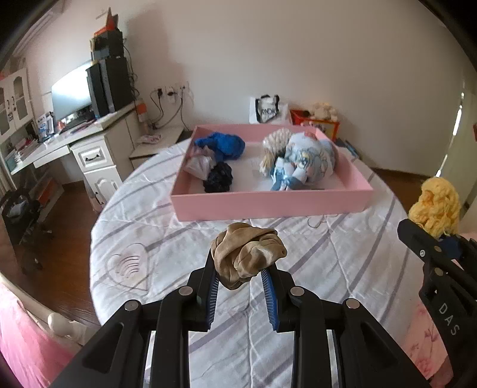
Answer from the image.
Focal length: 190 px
Cropping slivers off the image's lower edge, which object is lost sooner, the beige scrunchie at pixel column 244, row 249 or the black scrunchie at pixel column 219, row 178?
the beige scrunchie
Suppose a lens blur is added that grows stronger with distance from the camera. Which of the beige scrunchie at pixel column 244, row 249 or the black scrunchie at pixel column 219, row 178 would be more blurred?
the black scrunchie
Pulled directly away from the camera, would the beige scrunchie at pixel column 244, row 249 lead the way ahead of the black scrunchie at pixel column 219, row 178?
no
